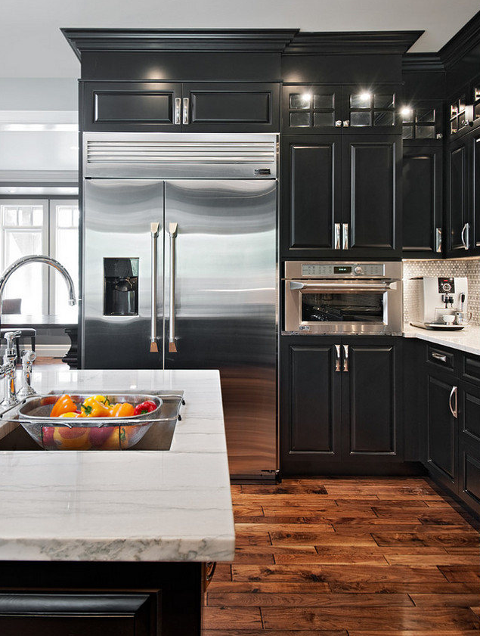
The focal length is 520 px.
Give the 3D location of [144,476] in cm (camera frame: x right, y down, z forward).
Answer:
(-17, 28, 91)

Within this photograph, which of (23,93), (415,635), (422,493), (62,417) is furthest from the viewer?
(23,93)

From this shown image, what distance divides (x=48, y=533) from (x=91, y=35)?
10.6 ft

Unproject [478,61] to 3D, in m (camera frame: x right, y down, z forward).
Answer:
(1.38, -1.48, 2.99)

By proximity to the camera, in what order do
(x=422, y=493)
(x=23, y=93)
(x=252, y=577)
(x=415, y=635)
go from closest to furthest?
1. (x=415, y=635)
2. (x=252, y=577)
3. (x=422, y=493)
4. (x=23, y=93)

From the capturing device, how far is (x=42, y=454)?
1.01 metres

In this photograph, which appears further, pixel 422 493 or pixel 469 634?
pixel 422 493

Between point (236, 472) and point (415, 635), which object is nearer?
point (415, 635)

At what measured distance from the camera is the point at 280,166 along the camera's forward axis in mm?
3279

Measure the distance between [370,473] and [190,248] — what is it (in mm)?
1845

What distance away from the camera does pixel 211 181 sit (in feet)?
10.5

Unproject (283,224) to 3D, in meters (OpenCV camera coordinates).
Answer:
(0.28, -0.60, 3.29)

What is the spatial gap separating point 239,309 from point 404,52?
6.37ft

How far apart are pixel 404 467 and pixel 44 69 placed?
3704 mm

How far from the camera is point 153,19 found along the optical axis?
298 cm

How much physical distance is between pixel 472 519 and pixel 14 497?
2568 millimetres

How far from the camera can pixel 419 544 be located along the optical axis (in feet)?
8.05

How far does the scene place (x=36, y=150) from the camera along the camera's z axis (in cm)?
664

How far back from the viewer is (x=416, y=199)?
3452mm

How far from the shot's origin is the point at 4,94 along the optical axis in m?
3.85

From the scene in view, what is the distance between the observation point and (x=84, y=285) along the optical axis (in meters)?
3.20

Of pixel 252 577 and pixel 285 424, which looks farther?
pixel 285 424

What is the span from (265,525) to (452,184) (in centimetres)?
239
